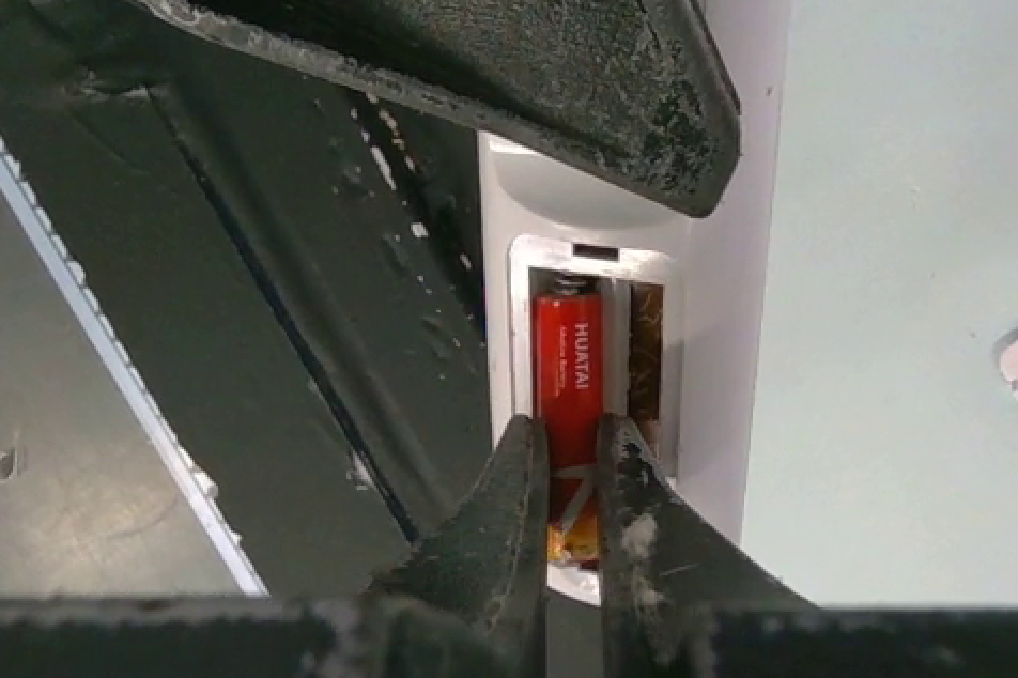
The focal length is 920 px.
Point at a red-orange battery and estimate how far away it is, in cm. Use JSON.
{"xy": [569, 309], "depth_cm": 13.7}
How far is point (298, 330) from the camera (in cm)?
32.1
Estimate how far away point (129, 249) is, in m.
0.32
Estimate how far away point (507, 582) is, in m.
0.08
